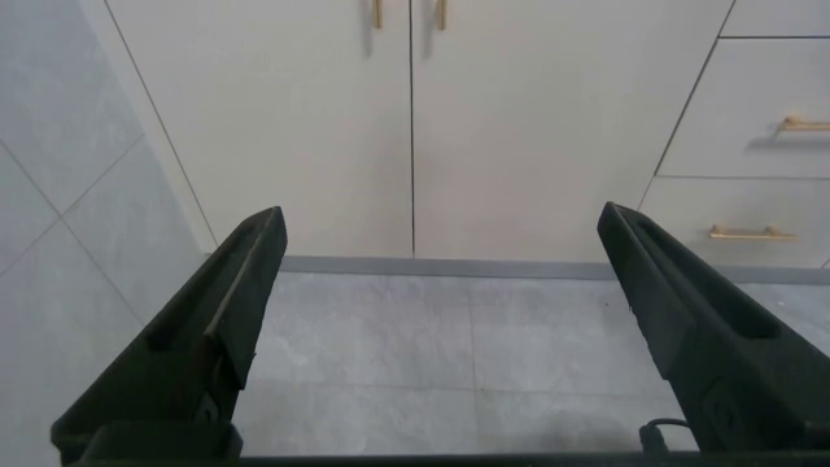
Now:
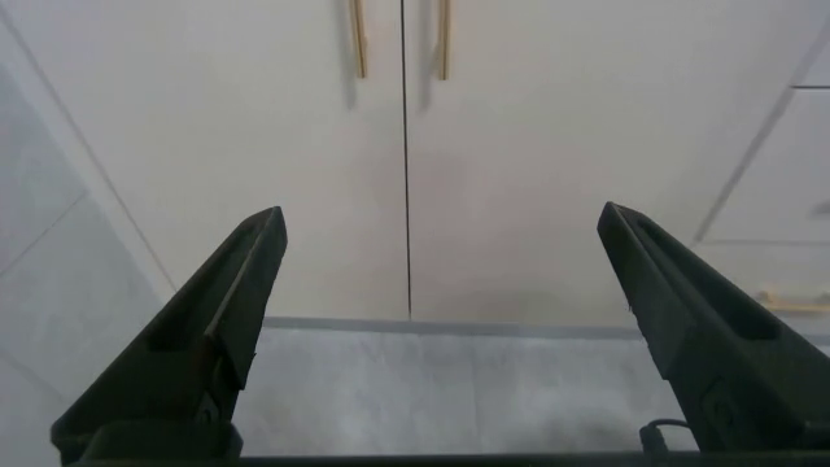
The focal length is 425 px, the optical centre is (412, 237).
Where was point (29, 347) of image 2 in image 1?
[104, 254]
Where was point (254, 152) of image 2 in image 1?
[287, 96]
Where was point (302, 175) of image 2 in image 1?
[325, 117]
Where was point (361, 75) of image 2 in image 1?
[377, 26]
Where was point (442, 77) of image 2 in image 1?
[442, 27]
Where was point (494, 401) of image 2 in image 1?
[487, 329]
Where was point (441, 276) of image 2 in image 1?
[440, 213]
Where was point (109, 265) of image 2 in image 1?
[158, 199]
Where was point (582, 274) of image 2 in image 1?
[561, 209]
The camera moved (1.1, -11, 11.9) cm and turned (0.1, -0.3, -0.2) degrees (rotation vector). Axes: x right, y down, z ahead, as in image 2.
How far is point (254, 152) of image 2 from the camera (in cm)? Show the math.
Same point in image 1: (287, 96)
Lens distortion: small
Corrected for the turn = (287, 96) rotated by (-0.1, 0.3, 0.2) degrees = (290, 97)
Parallax in y = 97 - 152 = -55 px
Pixels from centre = 97 - 237 = -140 px
Depth = (focal length * move down - pixels from centre * move ahead) / parallax = (425 * (-11) - (-140) * 11.9) / (-55) = (-4675 - (-1666)) / (-55) = -3009 / (-55) = 54.7 cm
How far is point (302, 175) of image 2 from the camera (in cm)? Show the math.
Same point in image 1: (325, 117)
Lens distortion: small
Corrected for the turn = (325, 117) rotated by (-0.1, 0.3, 0.2) degrees = (328, 118)
Parallax in y = 118 - 175 = -57 px
Pixels from centre = 118 - 237 = -119 px
Depth = (focal length * move down - pixels from centre * move ahead) / parallax = (425 * (-11) - (-119) * 11.9) / (-57) = (-4675 - (-1416.1)) / (-57) = -3258.9 / (-57) = 57.2 cm
